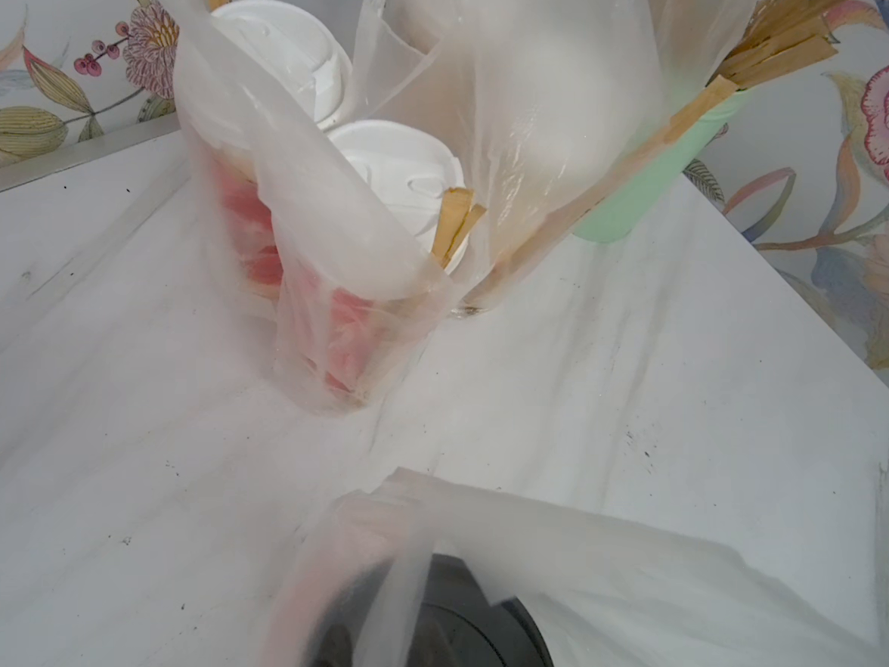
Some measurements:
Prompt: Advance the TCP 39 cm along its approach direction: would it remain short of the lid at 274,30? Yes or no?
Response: No

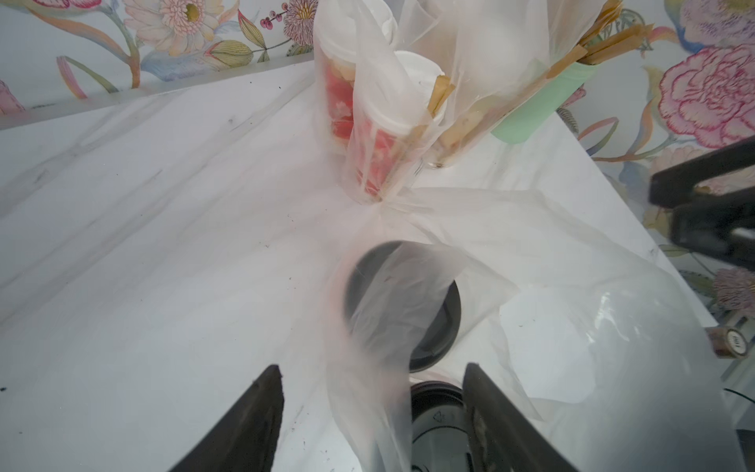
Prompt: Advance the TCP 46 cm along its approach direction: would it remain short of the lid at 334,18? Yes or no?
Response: No

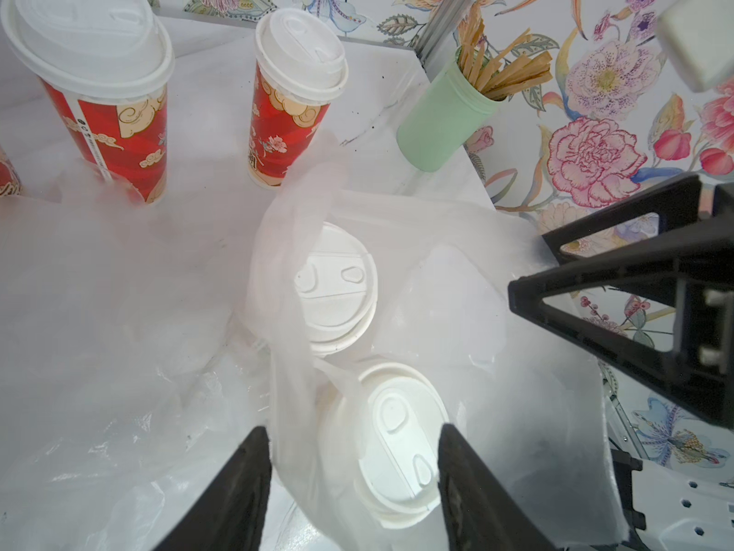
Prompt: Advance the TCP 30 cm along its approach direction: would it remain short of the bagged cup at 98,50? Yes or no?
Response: No

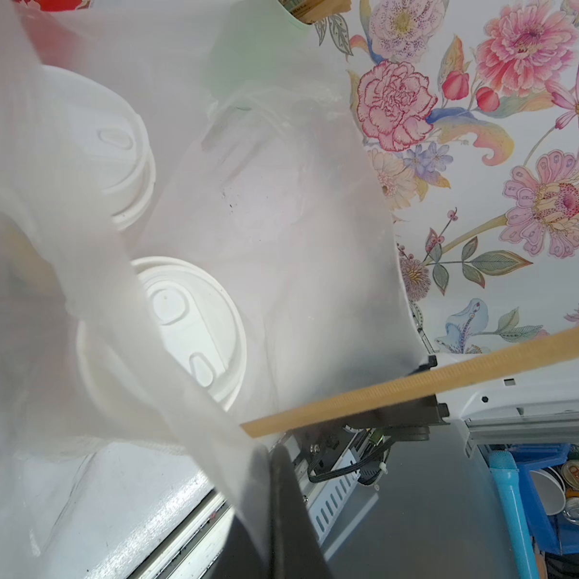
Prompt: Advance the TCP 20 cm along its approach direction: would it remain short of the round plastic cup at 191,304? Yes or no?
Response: No

